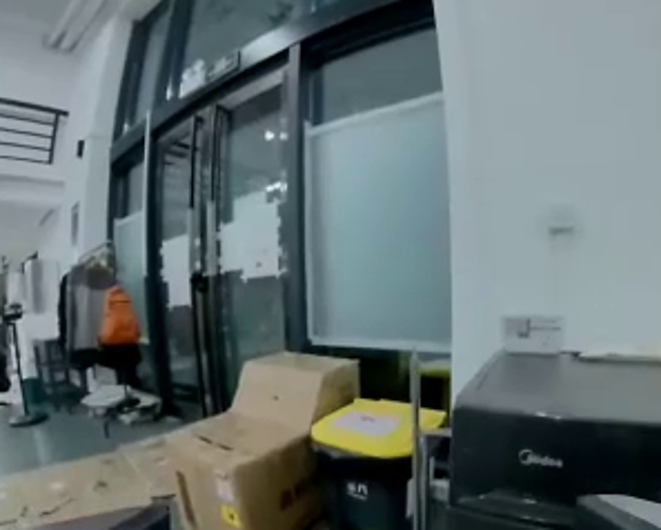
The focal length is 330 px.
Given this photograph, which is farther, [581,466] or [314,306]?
[314,306]

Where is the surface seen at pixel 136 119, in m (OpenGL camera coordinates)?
(-2.032, 1.594, -3.376)

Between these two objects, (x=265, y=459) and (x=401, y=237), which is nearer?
(x=265, y=459)

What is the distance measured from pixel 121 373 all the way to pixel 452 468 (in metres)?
3.36

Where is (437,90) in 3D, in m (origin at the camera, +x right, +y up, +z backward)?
(0.508, 0.896, -1.613)

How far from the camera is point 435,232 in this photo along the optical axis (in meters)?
1.53

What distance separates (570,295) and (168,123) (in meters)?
3.11

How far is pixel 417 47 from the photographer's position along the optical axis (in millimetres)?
1700

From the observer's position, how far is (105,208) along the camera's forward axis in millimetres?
3374

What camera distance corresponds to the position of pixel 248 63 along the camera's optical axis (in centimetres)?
218.0

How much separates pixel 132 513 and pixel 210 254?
235.7 centimetres

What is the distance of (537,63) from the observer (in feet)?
3.38

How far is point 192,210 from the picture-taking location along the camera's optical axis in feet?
7.91

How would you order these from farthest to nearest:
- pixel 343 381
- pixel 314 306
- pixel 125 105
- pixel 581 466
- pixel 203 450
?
1. pixel 125 105
2. pixel 314 306
3. pixel 343 381
4. pixel 203 450
5. pixel 581 466

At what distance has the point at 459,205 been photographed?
1.14 metres

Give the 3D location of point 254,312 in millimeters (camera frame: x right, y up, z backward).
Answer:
(-483, -293, -2121)

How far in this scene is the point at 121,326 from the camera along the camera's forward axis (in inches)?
93.19

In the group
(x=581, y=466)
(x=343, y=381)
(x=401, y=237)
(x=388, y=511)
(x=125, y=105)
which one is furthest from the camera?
(x=125, y=105)

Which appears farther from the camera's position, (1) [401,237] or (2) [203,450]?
(1) [401,237]

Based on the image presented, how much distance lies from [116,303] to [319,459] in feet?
7.01

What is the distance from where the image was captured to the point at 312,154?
6.456 ft

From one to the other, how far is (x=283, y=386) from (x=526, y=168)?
48.36 inches

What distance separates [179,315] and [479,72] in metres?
2.52
